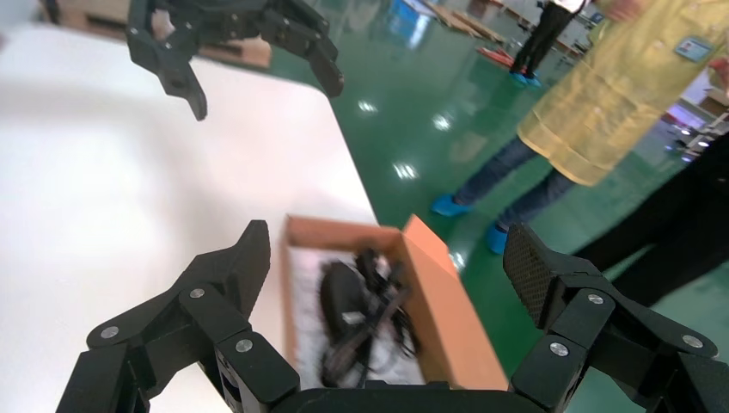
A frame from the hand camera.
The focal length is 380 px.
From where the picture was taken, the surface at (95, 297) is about 39.9 centimetres away.
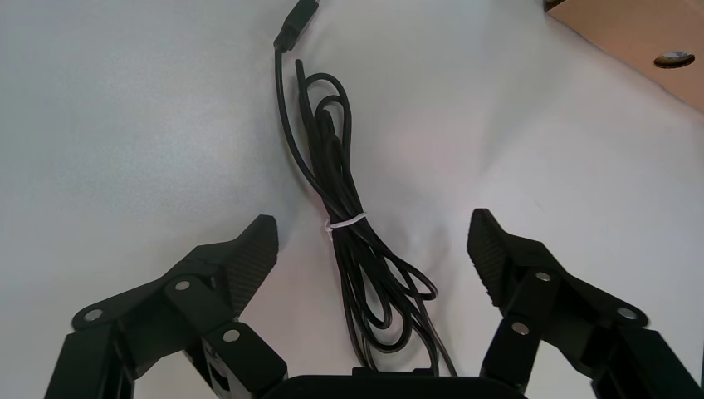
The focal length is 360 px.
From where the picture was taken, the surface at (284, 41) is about 16.9 centimetres away.
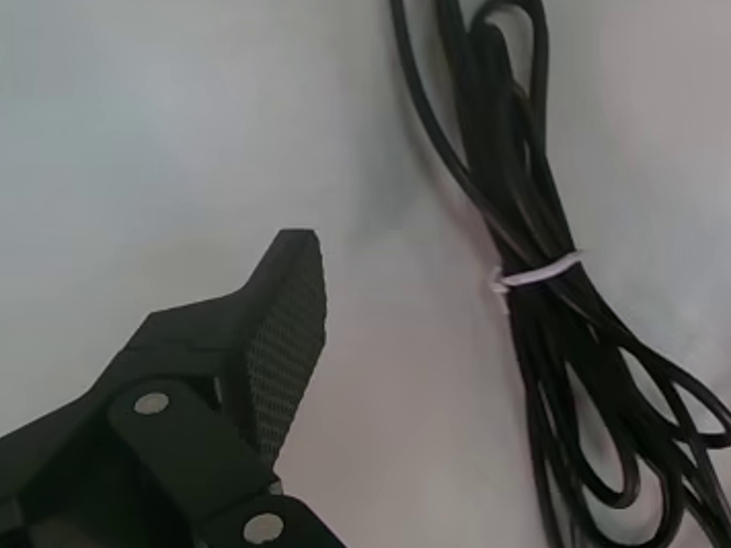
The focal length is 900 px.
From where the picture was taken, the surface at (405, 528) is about 19.5 centimetres away.
